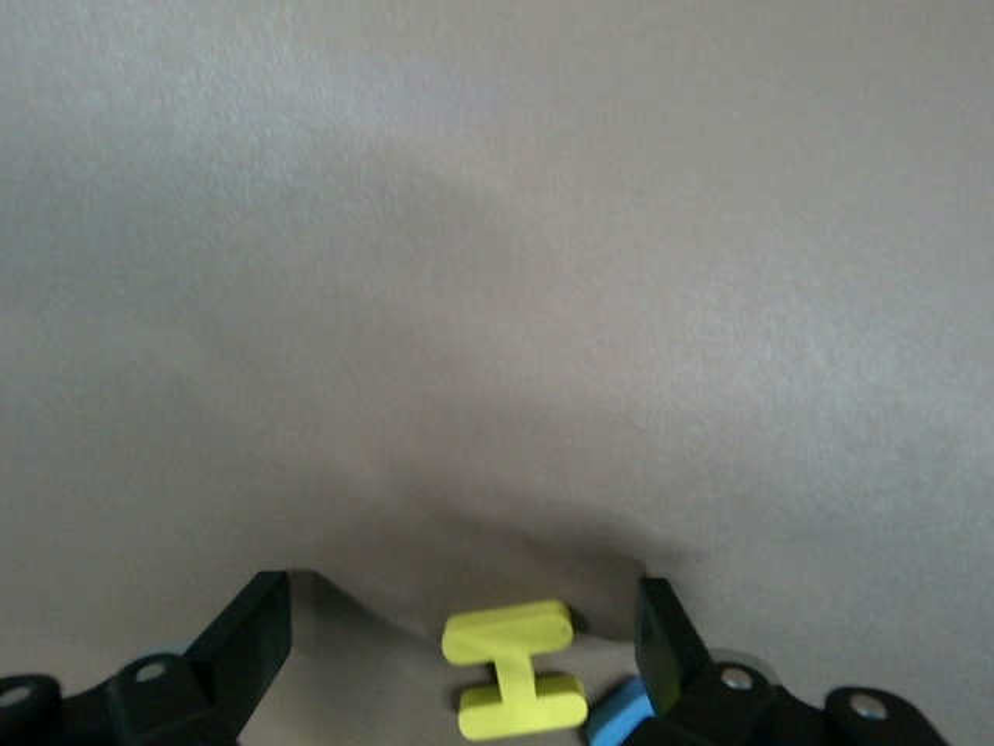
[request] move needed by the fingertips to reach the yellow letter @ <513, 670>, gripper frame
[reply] right 1.3 cm / down 0.6 cm / back 2.1 cm
